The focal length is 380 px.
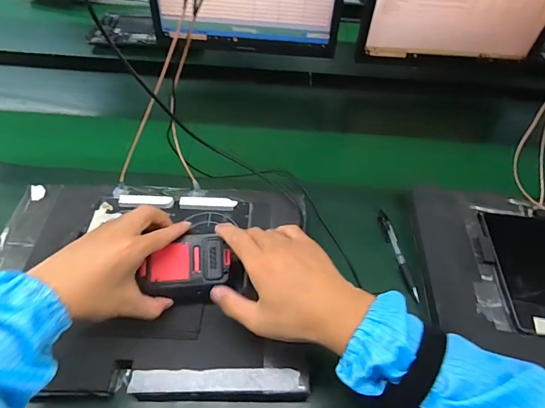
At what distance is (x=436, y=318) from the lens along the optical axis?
0.465 metres

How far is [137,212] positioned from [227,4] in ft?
1.558

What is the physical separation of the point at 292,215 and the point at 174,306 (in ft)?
0.621

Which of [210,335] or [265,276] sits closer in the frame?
[265,276]

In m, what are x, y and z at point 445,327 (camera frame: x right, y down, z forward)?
(0.207, 0.145, 0.457)

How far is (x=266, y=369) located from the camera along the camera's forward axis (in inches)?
16.32

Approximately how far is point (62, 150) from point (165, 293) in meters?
0.466

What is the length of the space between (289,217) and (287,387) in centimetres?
20.7

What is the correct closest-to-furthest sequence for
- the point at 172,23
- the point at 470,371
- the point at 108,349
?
the point at 470,371 < the point at 108,349 < the point at 172,23

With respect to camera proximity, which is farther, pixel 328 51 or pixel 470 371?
pixel 328 51

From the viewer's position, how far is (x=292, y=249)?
0.378 metres

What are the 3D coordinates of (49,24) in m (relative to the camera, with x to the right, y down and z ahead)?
(-0.593, -0.484, 0.994)

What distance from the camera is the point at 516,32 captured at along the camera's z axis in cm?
69.3

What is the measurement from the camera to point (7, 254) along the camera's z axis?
48.1 centimetres

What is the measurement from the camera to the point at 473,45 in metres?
0.721

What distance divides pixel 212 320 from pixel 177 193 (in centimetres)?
18.8

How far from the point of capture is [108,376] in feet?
1.326

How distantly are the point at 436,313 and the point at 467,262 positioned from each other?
0.280ft

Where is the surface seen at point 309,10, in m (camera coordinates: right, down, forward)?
(0.072, -0.369, 0.687)

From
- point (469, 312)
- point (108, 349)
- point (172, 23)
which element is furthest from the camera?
point (172, 23)

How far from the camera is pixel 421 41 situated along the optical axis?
2.334ft

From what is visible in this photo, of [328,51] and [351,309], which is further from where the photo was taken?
[328,51]

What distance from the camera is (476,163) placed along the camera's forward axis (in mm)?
658
